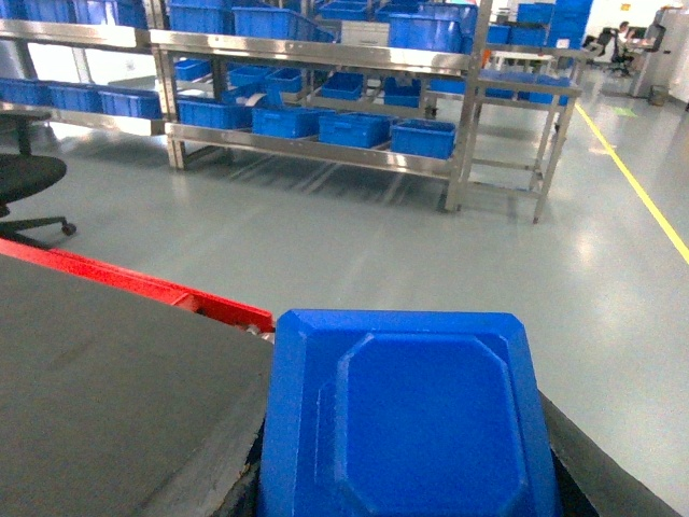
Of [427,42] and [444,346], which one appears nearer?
[444,346]

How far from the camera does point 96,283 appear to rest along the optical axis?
49.3cm

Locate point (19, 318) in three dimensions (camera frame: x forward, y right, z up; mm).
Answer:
(437, -337, -49)

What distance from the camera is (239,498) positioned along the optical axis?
61mm

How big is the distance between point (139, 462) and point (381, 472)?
0.316 metres

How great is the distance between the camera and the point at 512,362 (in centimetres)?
7.0

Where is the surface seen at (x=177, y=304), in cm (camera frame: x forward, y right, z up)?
(47.7, -19.4, -3.8)

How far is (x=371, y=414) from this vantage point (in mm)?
65

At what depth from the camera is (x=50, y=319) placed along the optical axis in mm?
437

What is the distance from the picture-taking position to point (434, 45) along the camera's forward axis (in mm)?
2199

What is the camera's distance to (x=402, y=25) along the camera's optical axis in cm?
219.8

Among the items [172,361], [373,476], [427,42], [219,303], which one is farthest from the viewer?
[427,42]

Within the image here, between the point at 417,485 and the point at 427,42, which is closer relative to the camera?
the point at 417,485

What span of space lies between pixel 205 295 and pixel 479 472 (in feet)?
1.549

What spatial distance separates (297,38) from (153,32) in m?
0.860

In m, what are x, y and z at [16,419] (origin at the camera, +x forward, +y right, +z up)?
(0.333, -0.259, -0.115)

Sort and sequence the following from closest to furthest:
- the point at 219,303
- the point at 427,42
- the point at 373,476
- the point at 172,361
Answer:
the point at 373,476
the point at 172,361
the point at 219,303
the point at 427,42

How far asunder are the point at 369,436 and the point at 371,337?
0.048 ft

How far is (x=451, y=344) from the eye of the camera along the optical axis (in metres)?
0.069

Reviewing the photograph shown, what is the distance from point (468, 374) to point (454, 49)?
251.0 cm

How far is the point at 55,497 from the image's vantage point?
28.5 cm
